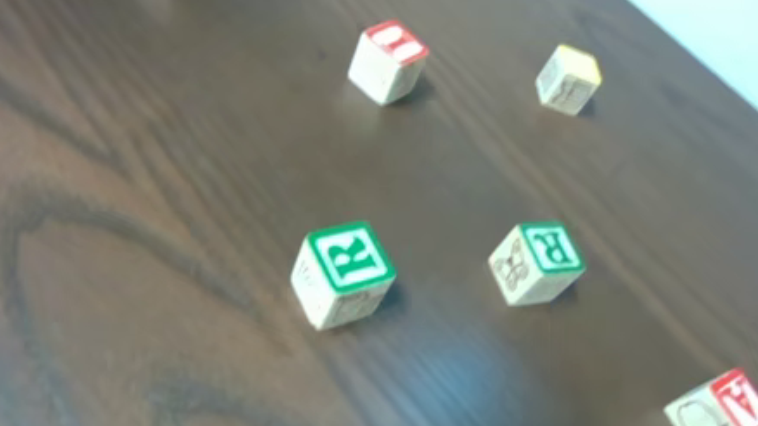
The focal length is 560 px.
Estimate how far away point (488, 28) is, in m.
0.42
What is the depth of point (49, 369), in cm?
19.1
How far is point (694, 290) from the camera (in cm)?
34.6
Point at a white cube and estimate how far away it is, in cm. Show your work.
Position in the image: (390, 52)
Endpoints: (362, 89), (411, 35)
Size in the image = sqrt((411 - 362)^2 + (89 - 35)^2) = 73 px
Physical size: about 4.0 cm
Distance = focal length * physical size / size in the image = 560 * 4.0 / 73 = 30.7 cm
